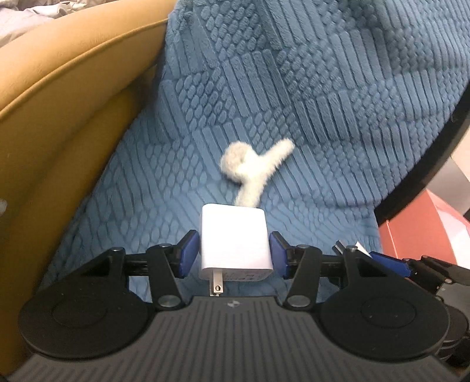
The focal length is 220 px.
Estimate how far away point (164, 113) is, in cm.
20.1
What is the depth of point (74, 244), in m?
0.138
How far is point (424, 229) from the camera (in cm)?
21.5
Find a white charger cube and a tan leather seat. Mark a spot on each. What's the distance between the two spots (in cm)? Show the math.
White charger cube: pixel (235, 238), depth ~ 13.6 cm
Tan leather seat: pixel (59, 117), depth ~ 8.9 cm
Difference in the image plane ~ 12.1 cm
Depth difference = 13.6 - 8.9 = 4.7 cm
Straight-line distance = sqrt(difference in the image plane**2 + depth difference**2) = sqrt(12.1**2 + 4.7**2) = 13.0 cm
